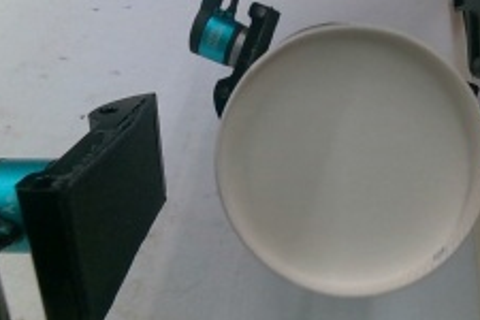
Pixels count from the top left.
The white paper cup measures 2.2 inches across.
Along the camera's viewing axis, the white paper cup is 3.8 inches out.
